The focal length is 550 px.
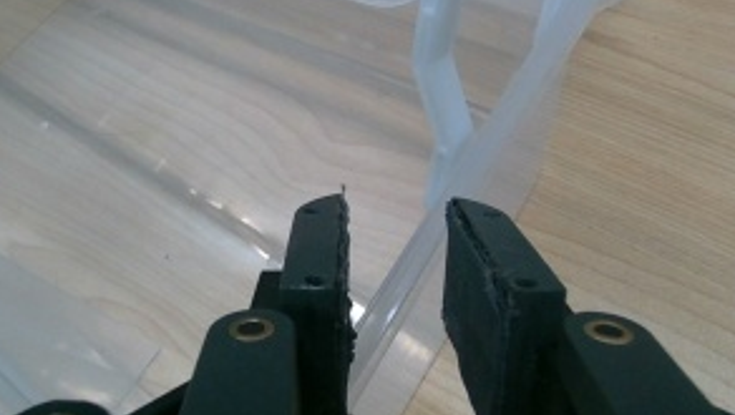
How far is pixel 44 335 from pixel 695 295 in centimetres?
25.2

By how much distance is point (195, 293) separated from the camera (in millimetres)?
222

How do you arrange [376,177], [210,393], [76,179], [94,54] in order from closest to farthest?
1. [210,393]
2. [376,177]
3. [76,179]
4. [94,54]

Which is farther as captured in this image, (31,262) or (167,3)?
(167,3)

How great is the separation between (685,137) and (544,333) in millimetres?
187

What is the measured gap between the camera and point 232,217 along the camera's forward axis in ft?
0.778

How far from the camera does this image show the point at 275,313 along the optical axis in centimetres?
7.4

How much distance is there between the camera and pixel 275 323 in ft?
0.235

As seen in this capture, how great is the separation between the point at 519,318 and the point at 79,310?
21.1cm

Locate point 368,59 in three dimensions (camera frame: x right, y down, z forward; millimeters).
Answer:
(0, -73, 271)

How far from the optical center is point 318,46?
0.923 feet

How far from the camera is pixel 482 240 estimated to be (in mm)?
88

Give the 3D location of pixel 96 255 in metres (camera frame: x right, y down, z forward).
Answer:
(-0.121, 0.021, 0.239)

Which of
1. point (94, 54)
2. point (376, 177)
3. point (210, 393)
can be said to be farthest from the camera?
point (94, 54)

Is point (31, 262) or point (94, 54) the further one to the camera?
point (94, 54)

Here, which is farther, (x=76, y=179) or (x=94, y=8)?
(x=94, y=8)

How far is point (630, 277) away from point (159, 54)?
10.10 inches

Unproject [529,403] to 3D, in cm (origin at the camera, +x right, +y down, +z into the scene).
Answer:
(2.3, 2.7, 7.7)

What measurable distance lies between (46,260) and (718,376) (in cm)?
26.8

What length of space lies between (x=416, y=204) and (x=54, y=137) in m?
0.196

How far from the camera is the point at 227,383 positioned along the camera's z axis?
0.199 feet

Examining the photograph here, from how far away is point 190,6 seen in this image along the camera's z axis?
315 mm

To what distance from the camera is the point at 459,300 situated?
9.3 centimetres
